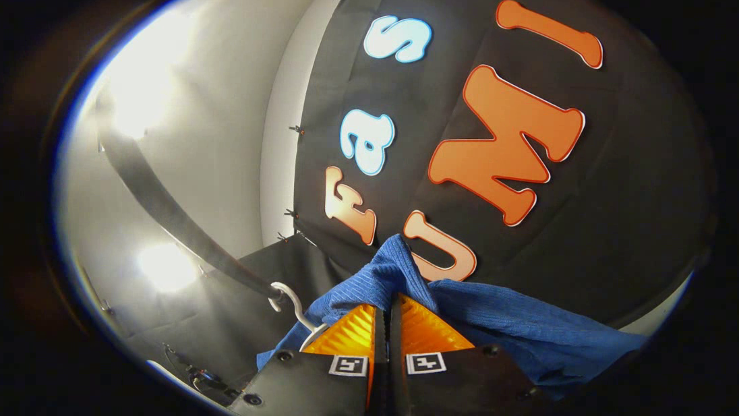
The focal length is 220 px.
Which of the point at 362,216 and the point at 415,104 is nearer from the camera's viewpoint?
the point at 415,104

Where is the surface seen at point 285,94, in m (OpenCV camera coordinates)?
(-0.507, -0.750, 1.036)

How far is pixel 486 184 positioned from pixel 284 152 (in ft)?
3.677

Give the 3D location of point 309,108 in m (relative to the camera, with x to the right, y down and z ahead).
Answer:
(-0.280, -0.504, 0.856)

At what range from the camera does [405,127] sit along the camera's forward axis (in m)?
0.572

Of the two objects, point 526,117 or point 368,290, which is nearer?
point 368,290

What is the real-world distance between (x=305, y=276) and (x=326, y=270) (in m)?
0.149

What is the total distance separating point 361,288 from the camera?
13.7cm

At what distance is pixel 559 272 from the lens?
0.393 m

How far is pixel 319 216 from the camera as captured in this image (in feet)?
3.384

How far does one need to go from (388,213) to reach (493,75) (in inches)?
22.86

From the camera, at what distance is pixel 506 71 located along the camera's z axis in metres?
0.316

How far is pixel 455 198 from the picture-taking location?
0.547 m

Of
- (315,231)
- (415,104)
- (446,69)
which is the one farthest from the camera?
(315,231)

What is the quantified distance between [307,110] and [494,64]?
79.9cm

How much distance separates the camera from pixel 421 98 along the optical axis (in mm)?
503

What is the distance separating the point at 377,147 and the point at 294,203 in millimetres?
701

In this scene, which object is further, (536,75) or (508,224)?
(508,224)

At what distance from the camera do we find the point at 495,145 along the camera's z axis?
422mm

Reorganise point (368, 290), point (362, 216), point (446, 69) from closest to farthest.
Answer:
point (368, 290) → point (446, 69) → point (362, 216)

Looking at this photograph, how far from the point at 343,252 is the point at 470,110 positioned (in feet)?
2.618

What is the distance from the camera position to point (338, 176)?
2.810ft

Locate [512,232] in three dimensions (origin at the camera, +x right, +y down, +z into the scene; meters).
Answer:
(0.364, 0.075, 0.465)
